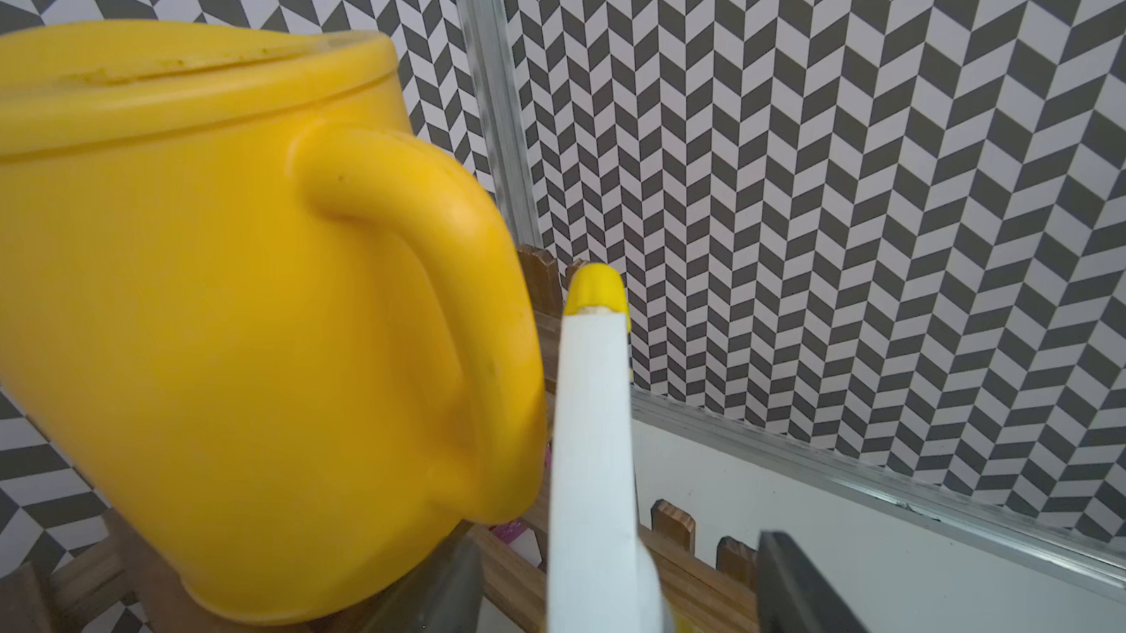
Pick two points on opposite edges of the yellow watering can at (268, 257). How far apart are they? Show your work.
Real span: about 9.1 cm
Endpoints: (24, 414), (440, 148)
Apparent span = sqrt((440 - 24)^2 + (414 - 148)^2) = 494 px
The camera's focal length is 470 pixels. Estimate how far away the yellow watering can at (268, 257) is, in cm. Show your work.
Distance = focal length * real span / apparent span = 470 * 9.1 / 494 = 8.7 cm
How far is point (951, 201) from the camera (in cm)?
35.5
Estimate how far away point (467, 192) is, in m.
0.085
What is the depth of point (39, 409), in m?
0.087
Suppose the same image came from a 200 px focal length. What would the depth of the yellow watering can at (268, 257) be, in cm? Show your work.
Distance = focal length * real span / apparent span = 200 * 9.1 / 494 = 3.7 cm
